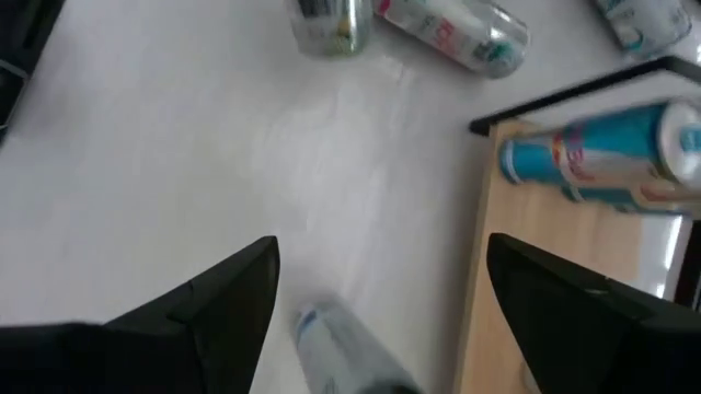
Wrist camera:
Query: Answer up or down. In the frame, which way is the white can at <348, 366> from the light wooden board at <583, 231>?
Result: down
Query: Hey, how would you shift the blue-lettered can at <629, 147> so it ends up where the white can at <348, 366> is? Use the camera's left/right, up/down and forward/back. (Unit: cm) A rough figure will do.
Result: 17 left / 13 down / 1 back
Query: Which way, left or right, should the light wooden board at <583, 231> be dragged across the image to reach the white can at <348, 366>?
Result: left
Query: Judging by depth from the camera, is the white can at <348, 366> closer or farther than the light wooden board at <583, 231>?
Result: closer
